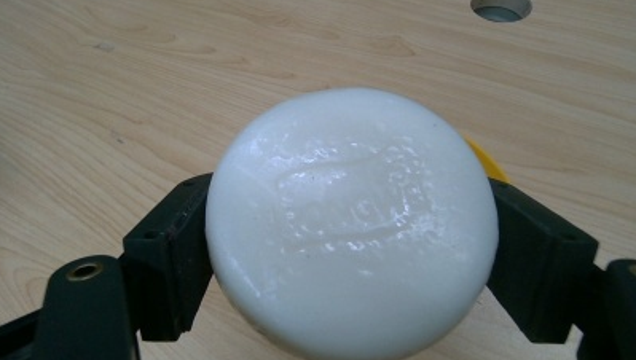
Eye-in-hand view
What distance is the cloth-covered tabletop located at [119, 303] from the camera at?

I'd need a view that shows the cloth-covered tabletop, and this one doesn't.

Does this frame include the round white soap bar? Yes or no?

Yes

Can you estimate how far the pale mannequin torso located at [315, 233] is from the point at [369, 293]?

The camera can't see the pale mannequin torso from here.

